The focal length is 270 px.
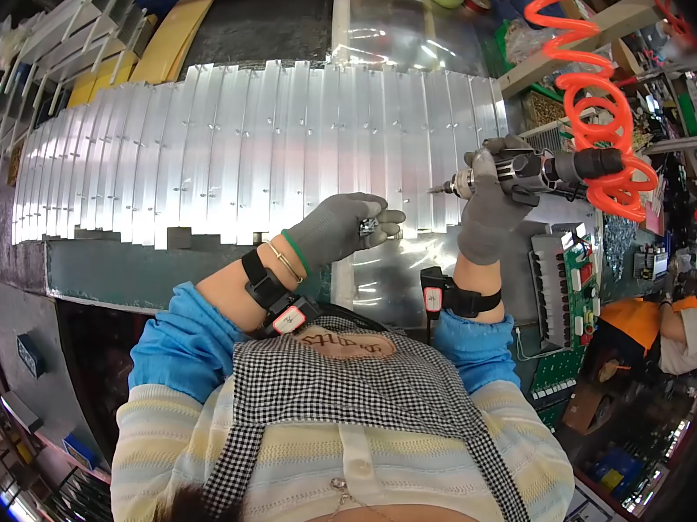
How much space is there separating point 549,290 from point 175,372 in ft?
2.36

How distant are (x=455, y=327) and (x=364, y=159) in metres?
0.27

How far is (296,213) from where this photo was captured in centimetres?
38.5

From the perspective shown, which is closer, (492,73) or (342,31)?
(342,31)

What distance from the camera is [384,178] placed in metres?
0.40

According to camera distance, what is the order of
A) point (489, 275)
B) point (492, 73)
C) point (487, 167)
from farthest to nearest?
point (492, 73), point (489, 275), point (487, 167)

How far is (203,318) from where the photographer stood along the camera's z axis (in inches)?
9.87

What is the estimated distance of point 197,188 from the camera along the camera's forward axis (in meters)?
0.36

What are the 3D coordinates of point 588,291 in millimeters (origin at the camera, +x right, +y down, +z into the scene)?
(571, 75, 459)

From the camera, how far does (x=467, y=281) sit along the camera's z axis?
307 mm

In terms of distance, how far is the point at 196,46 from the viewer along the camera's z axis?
41.7 centimetres

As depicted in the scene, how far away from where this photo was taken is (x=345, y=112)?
1.247ft

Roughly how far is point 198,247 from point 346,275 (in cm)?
28.7

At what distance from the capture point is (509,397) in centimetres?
23.4

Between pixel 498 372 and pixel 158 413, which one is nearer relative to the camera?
pixel 158 413

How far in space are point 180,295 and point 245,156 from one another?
0.746 ft

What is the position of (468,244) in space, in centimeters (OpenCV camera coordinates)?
(13.7, -1.8, 29.1)

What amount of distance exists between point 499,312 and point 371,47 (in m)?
0.59

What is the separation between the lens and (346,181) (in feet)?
1.28

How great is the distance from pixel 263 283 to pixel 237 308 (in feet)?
0.13

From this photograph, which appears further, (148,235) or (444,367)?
(148,235)

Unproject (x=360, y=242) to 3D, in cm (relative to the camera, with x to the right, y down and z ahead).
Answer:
(1.5, -2.5, 36.2)

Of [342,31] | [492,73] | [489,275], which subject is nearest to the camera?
[489,275]
